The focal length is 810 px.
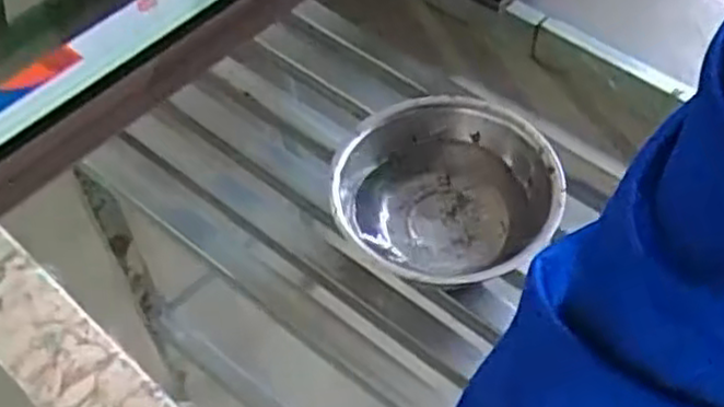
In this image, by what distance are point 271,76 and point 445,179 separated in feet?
0.79

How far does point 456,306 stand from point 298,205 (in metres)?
0.18

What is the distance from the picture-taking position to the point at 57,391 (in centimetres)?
57.0

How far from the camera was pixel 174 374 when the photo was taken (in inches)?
52.57

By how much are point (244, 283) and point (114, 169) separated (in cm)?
17.2

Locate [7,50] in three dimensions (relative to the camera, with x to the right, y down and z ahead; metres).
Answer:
(-0.825, -0.358, 1.987)

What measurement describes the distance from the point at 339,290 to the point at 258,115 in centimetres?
23.5

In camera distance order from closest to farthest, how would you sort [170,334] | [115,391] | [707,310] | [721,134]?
[707,310]
[721,134]
[115,391]
[170,334]

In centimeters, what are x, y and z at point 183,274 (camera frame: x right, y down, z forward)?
(-23.7, 9.4, 111.7)

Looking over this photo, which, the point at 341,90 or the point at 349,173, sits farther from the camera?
the point at 341,90

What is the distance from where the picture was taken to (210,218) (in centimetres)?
77.8

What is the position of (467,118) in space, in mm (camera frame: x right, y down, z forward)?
(99, -79, 752)

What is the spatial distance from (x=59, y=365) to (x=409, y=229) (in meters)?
0.30

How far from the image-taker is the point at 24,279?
0.63 metres

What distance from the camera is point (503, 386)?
303 mm

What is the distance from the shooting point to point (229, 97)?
86.3 centimetres

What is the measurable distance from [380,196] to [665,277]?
0.49 meters

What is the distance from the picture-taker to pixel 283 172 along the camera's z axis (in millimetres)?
815

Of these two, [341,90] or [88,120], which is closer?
[88,120]

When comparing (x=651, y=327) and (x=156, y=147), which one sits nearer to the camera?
(x=651, y=327)

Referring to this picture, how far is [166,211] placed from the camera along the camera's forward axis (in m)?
0.78

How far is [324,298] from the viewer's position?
0.73m

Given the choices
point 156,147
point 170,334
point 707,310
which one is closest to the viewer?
point 707,310
